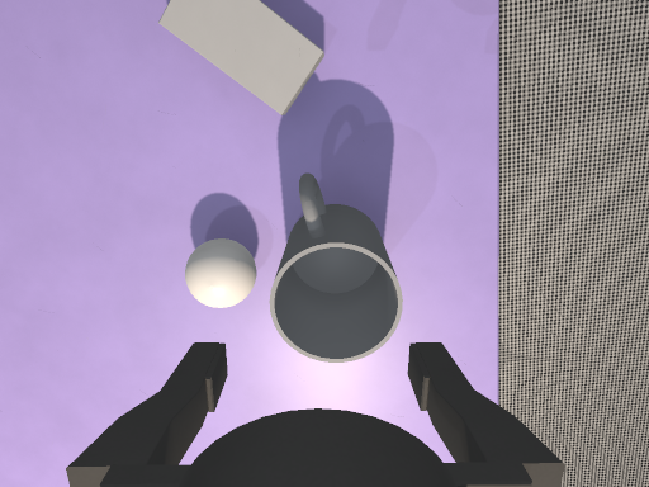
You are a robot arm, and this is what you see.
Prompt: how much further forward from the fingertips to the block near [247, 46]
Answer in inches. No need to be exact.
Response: approximately 7 in

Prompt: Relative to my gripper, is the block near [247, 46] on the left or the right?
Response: left

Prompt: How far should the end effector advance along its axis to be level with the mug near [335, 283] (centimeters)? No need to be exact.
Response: approximately 20 cm

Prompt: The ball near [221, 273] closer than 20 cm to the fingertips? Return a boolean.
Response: true

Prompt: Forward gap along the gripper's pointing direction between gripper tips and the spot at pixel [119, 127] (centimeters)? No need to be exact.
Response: approximately 21 cm

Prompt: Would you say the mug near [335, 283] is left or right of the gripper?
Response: right

